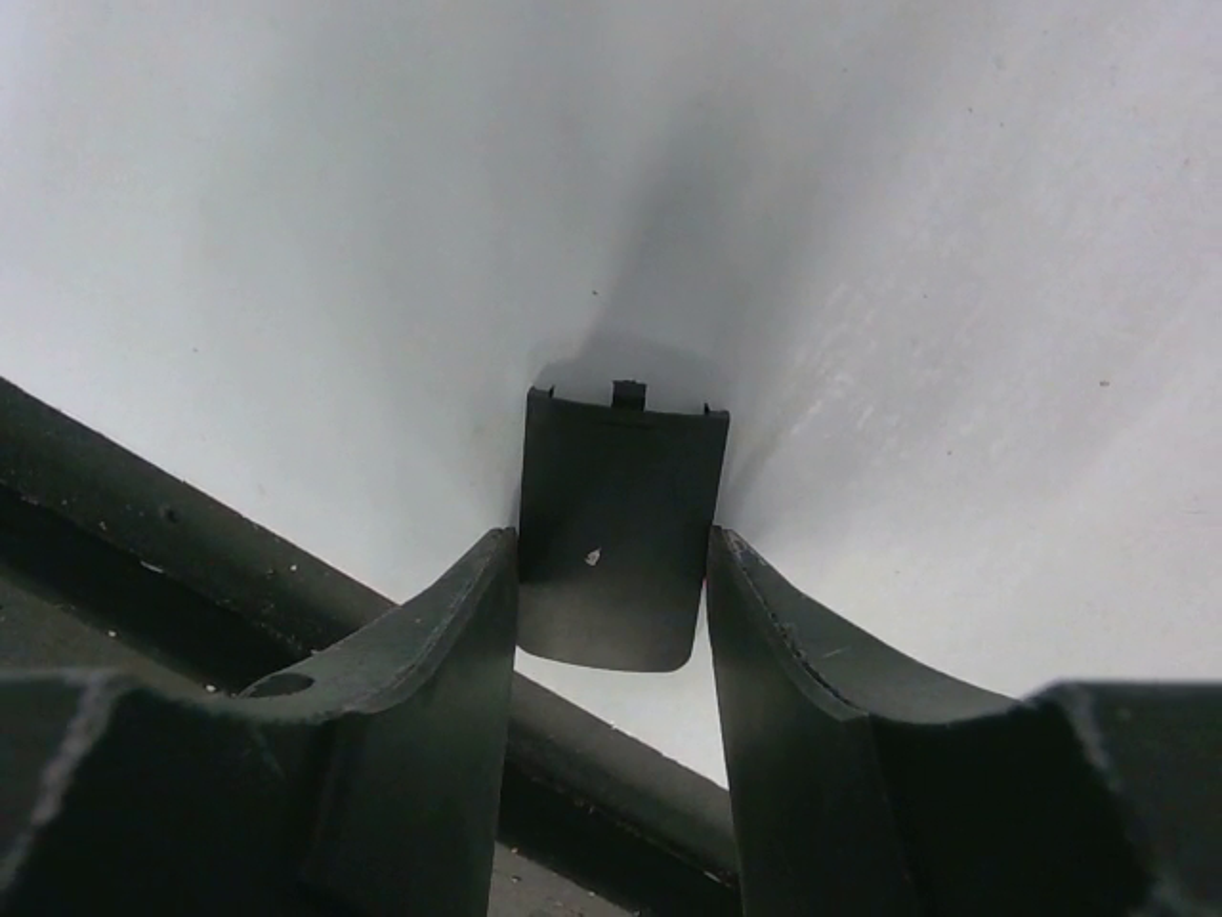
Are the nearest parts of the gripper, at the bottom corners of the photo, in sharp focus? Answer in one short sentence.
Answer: No, the nearest parts of the gripper look blurry.
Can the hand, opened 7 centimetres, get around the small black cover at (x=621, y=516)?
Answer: Yes
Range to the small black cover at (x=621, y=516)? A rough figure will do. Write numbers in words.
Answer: Fourteen centimetres
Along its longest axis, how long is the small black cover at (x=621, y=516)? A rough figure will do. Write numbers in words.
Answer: Six centimetres
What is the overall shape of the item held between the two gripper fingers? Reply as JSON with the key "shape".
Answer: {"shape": "roughly rectangular"}
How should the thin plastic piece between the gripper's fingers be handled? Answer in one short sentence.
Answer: Hold it gently by its side edges so its small tabs don't snap.
